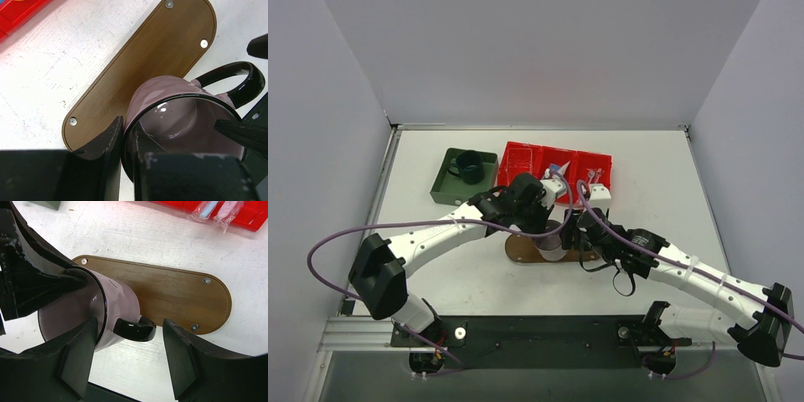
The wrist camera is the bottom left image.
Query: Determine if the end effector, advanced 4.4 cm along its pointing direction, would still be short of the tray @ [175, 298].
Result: Yep.
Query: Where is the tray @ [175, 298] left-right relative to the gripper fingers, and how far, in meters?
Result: Right 0.074 m.
